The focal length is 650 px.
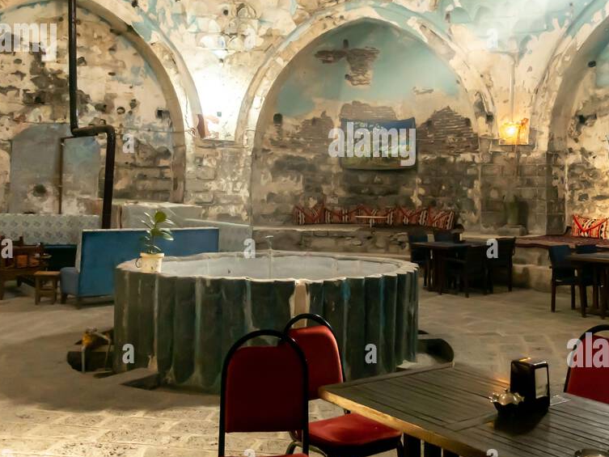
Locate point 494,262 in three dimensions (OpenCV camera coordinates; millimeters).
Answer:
(2973, 532, 10036)

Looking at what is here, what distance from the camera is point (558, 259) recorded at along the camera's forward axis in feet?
27.8

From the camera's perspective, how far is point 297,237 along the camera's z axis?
13469 millimetres

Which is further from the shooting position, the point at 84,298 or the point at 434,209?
the point at 434,209

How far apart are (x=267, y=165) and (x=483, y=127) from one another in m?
4.75

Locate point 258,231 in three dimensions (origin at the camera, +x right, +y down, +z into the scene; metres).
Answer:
(-0.89, 0.05, 13.11)

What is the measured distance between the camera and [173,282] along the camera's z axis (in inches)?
203

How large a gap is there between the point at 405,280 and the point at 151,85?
29.9ft

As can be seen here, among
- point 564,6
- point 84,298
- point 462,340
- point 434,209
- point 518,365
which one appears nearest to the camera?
point 518,365

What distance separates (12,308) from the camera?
8.68m

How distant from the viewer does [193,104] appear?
42.2 feet

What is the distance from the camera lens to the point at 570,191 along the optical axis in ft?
40.3

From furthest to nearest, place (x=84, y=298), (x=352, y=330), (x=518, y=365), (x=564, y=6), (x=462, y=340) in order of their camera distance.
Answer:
1. (x=564, y=6)
2. (x=84, y=298)
3. (x=462, y=340)
4. (x=352, y=330)
5. (x=518, y=365)

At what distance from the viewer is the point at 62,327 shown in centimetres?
750

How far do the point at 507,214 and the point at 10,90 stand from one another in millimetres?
9300

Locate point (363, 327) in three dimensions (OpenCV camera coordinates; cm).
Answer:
(47, 77, 519)

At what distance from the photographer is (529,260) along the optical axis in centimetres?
1079

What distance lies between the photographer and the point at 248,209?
43.7ft

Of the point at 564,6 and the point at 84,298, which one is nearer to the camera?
the point at 84,298

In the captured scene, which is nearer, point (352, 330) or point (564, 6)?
point (352, 330)

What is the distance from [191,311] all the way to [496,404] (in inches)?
124

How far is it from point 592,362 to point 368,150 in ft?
38.8

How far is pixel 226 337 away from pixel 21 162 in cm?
858
